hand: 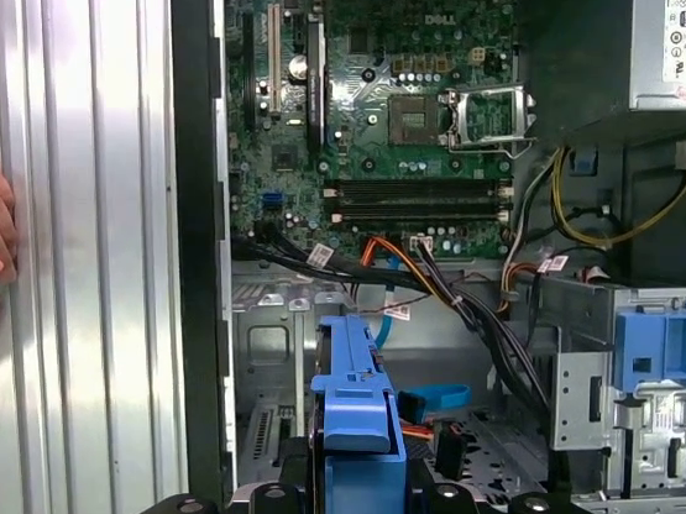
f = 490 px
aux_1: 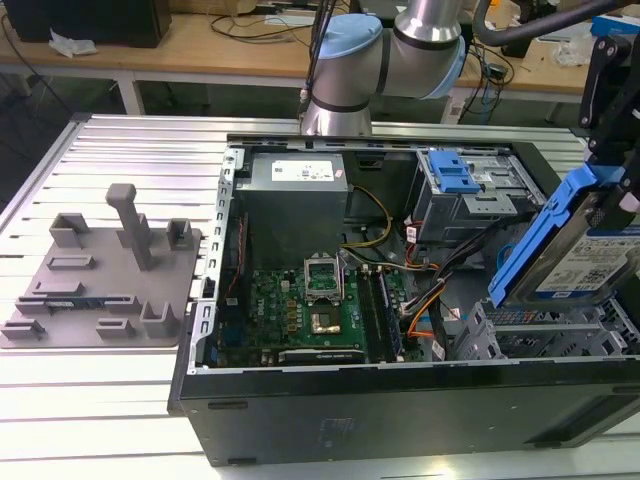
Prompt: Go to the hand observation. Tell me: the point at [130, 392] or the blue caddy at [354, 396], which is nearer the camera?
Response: That would be the blue caddy at [354, 396].

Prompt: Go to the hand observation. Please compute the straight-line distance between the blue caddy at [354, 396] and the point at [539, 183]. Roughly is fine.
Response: roughly 348 millimetres

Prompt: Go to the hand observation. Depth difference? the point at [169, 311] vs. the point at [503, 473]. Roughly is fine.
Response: 82 millimetres.

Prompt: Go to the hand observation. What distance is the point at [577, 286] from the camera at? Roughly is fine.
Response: It's about 324 millimetres away.

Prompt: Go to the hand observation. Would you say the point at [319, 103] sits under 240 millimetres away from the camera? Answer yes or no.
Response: no

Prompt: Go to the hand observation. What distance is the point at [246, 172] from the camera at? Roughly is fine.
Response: 410 millimetres from the camera.

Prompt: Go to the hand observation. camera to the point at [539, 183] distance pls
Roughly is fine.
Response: That's 426 millimetres.

